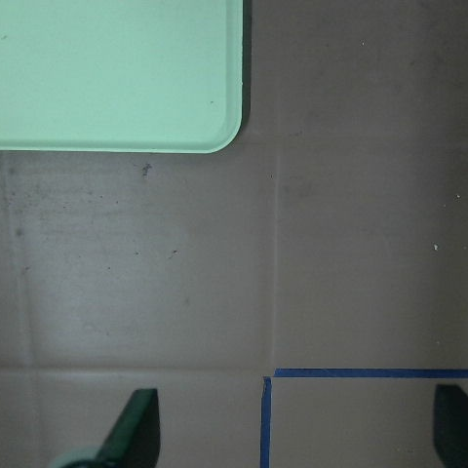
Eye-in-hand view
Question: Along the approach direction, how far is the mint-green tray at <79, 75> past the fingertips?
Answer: Roughly 0.252 m ahead of the tips.

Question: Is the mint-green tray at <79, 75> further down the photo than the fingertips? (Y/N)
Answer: N.

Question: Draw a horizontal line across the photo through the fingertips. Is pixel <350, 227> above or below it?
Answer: Pixel <350, 227> appears above the fingertips in the photo.

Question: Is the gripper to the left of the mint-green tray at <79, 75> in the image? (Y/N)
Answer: N

